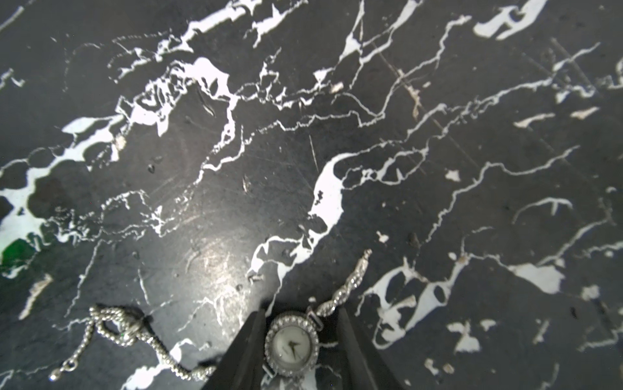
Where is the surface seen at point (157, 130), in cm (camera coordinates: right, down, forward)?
(-6.9, -2.9, 10.3)

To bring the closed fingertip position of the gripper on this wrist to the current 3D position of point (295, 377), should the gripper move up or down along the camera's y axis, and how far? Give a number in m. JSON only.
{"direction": "down", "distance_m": 0.022}

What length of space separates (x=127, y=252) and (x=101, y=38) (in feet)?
0.32

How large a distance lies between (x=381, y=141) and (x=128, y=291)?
0.431 feet

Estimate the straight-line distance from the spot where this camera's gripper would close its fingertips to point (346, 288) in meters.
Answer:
0.02

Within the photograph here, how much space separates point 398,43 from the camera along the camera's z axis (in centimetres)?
10.4

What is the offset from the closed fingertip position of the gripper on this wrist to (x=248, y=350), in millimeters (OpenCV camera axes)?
(-23, -3, -21)

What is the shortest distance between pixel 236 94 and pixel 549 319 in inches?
6.63

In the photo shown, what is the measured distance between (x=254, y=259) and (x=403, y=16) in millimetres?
128

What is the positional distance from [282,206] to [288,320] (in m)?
0.04

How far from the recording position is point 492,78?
102mm

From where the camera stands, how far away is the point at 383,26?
0.10 metres

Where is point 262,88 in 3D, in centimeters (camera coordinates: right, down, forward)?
(-1.9, -4.8, 10.3)

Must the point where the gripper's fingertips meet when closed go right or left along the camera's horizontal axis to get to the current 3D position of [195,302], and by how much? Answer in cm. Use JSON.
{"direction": "left", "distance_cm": 5.3}

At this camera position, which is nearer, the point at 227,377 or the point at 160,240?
the point at 227,377

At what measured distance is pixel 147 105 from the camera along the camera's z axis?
0.10 m

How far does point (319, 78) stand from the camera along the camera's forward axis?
0.10 m

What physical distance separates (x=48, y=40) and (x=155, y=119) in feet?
0.22

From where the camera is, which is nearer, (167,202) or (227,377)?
(227,377)

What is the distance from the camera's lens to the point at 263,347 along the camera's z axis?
75 millimetres

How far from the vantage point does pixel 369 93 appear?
0.10 m

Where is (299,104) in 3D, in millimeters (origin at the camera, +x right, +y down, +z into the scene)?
(-2, -40, 103)

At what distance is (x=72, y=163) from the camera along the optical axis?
103 millimetres

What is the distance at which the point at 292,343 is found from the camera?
0.304ft
